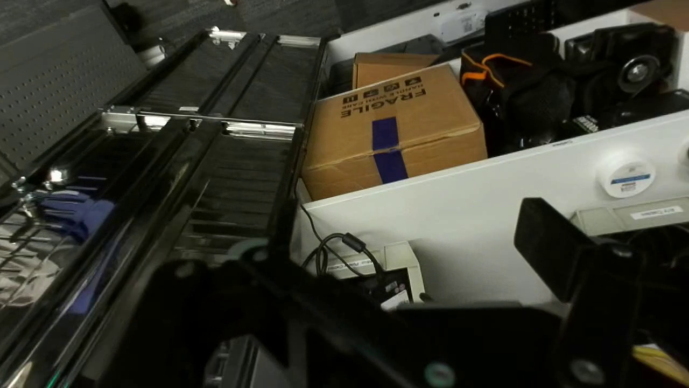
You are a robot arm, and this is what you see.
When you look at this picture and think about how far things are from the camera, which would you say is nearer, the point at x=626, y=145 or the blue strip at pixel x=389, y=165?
The point at x=626, y=145
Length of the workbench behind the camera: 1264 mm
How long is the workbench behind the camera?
The workbench behind the camera is 1264 mm long.
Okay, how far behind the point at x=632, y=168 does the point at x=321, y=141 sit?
20.7 centimeters
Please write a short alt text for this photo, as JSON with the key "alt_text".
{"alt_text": "Cardboard box and dark gear in white bins next to a black metal rack, seen past a dark gripper"}
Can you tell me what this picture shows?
A cardboard box marked as fragile sits in a white bin beside dark bags and equipment, with a black metal rack to the left and dark gripper parts in the foreground.
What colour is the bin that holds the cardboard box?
White
